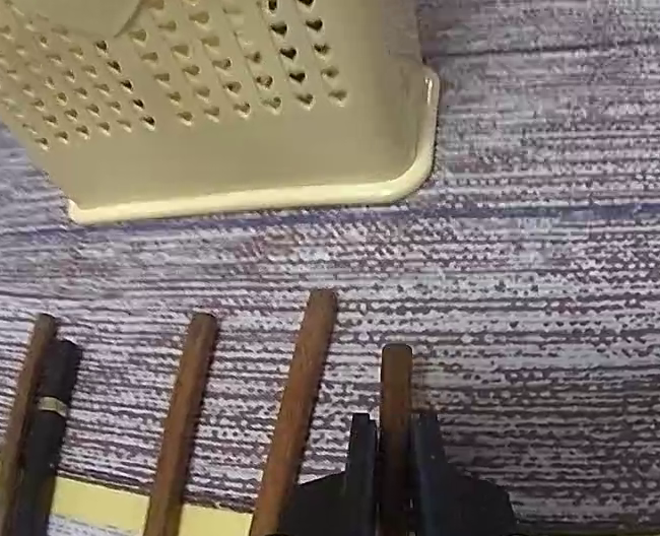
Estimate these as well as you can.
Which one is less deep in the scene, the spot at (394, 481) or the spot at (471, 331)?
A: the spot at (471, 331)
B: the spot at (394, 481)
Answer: B
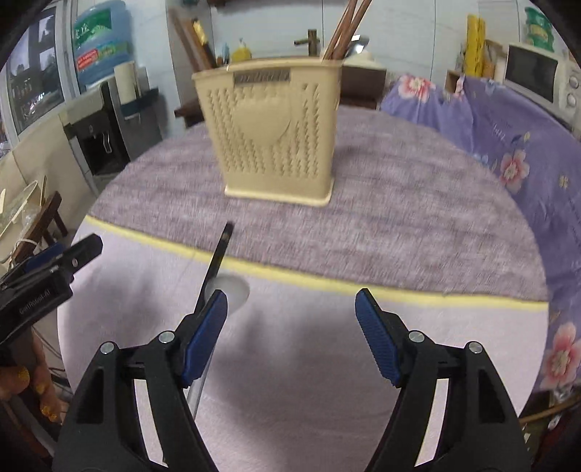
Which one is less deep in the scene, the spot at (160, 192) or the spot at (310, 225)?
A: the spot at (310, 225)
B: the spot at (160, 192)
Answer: A
